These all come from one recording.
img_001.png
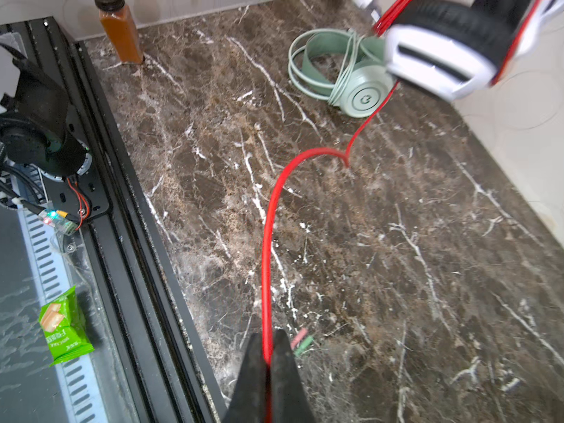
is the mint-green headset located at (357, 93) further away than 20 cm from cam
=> Yes.
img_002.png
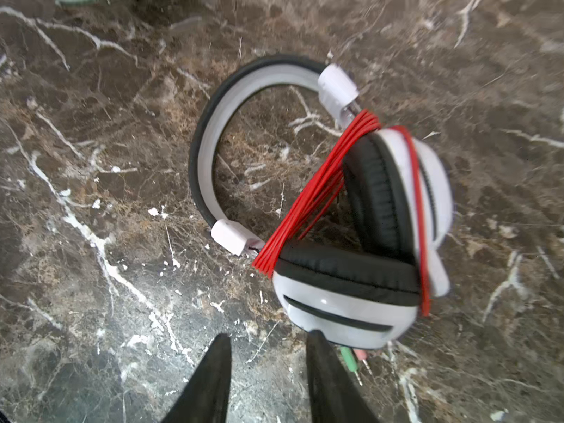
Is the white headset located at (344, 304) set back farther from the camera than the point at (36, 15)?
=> No.
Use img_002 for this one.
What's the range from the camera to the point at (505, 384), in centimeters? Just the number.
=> 21
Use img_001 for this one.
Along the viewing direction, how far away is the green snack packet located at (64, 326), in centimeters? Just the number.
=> 27
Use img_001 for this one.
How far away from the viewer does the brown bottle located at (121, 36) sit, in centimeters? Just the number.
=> 39
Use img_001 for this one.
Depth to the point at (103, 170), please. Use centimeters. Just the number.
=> 37
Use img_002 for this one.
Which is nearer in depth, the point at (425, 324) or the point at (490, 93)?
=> point at (425, 324)
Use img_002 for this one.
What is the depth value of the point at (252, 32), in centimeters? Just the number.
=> 28
